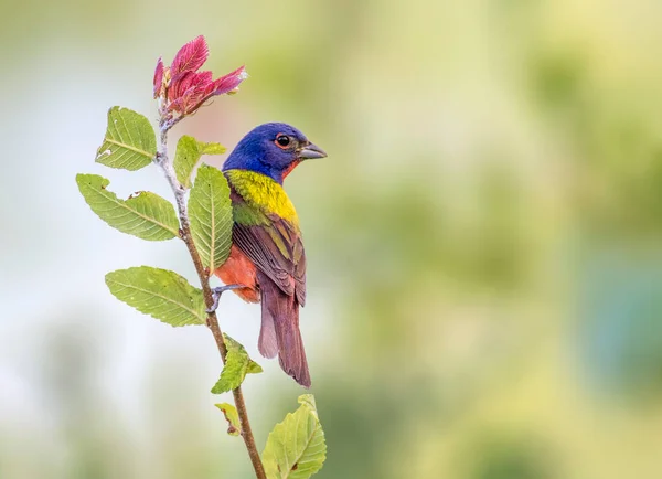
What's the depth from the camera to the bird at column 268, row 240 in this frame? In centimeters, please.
approx. 63.4 cm
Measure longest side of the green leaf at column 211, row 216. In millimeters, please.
approx. 40 mm
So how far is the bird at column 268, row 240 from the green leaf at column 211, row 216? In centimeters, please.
approx. 13.4 cm
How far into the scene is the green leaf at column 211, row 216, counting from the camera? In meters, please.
approx. 0.501 m
